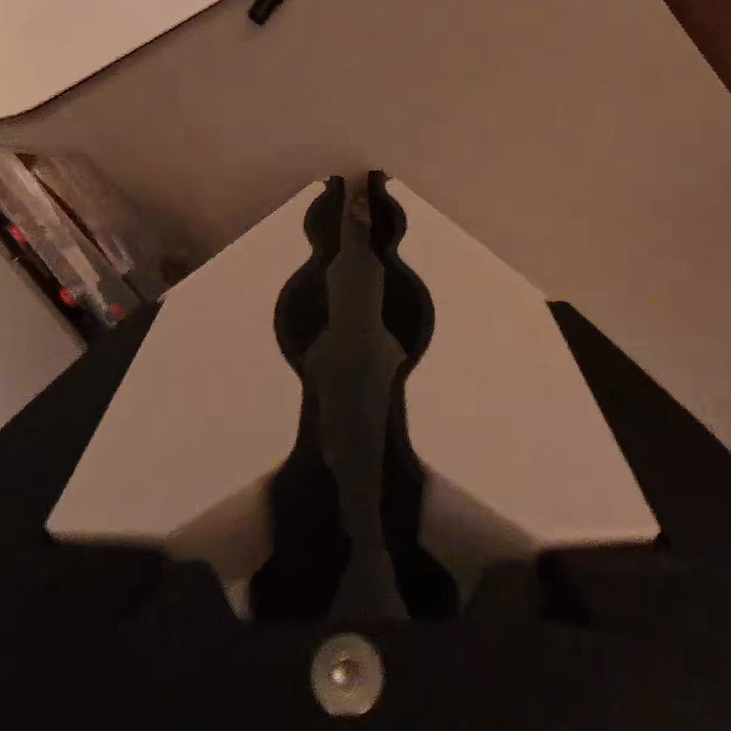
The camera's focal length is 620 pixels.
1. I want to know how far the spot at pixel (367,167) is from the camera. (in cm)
14.9
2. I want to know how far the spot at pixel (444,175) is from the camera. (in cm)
15.0
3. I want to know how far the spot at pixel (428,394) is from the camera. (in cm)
8.2
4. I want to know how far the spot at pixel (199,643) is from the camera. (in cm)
5.6
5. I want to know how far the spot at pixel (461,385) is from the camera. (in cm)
8.3
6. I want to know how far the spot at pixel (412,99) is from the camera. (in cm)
14.7
